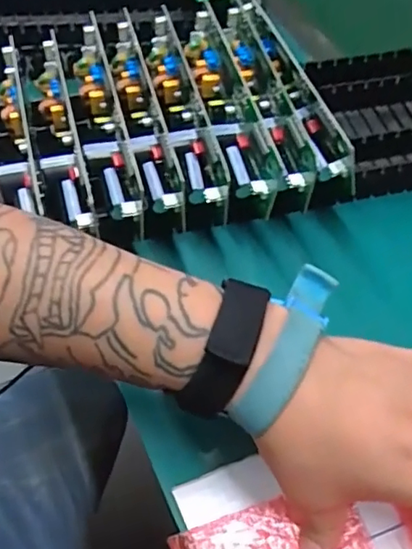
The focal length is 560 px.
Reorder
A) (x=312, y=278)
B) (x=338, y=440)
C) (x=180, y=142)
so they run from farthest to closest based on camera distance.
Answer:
1. (x=180, y=142)
2. (x=312, y=278)
3. (x=338, y=440)

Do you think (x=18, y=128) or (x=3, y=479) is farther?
(x=3, y=479)

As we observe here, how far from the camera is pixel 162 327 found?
0.853 feet

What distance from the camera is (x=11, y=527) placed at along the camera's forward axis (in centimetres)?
46.5

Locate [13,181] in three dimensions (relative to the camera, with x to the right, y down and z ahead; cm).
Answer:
(-13.5, -6.4, 39.6)

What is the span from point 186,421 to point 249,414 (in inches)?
3.96

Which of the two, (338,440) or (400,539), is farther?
(400,539)

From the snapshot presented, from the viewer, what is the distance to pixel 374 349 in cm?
29.4

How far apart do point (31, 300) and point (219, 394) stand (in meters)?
0.10

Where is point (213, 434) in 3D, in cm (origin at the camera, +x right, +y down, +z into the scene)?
(0.5, 10.0, 34.6)

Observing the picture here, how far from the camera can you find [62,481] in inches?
22.10

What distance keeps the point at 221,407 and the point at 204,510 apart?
10.0cm

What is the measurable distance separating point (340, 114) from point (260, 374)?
1.158 feet

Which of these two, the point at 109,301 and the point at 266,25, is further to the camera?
the point at 266,25

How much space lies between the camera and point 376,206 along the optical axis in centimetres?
47.7

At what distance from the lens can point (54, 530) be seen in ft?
1.65

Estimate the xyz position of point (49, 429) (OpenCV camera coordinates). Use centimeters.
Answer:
(-17.0, 16.9, 60.0)

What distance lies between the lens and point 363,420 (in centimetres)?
25.8

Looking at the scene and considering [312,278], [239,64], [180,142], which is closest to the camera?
[312,278]

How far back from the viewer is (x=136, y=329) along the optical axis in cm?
26.1

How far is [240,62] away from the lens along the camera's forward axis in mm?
485

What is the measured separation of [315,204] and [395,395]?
216 millimetres

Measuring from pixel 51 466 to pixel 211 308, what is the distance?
0.39m
